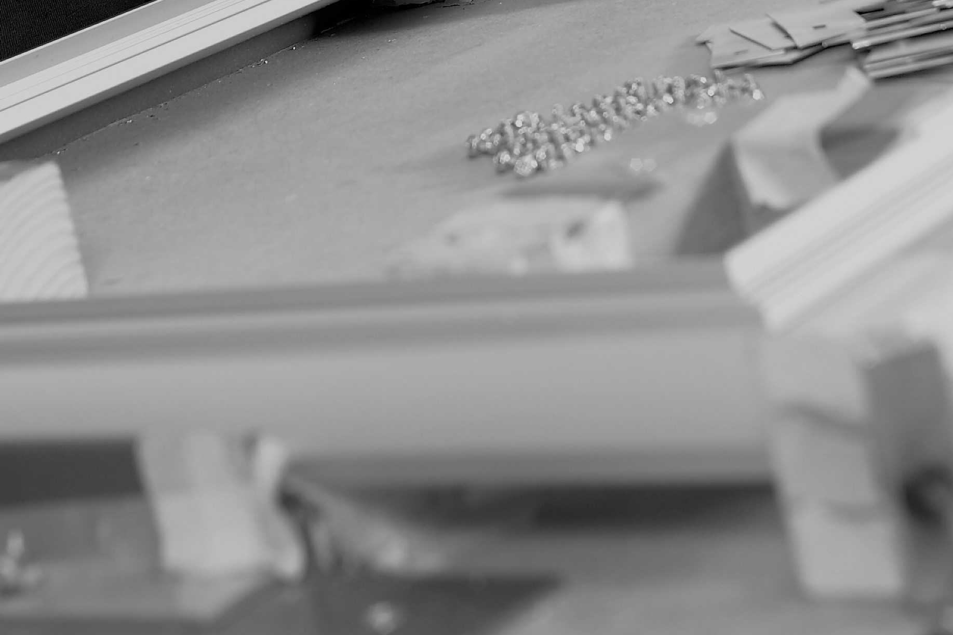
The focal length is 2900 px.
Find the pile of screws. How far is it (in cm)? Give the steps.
Position in the image: (598, 122)
Edge pixels: (467, 154), (752, 79)
Span in pixels = sqrt((752 - 467)^2 + (154 - 79)^2) = 295 px
Actual span: about 14.0 cm
Distance = focal length * actual span / span in pixels = 2900 * 14.0 / 295 = 137.6 cm
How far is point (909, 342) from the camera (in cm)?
99.8
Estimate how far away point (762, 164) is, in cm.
123.8
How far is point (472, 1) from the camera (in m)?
1.73
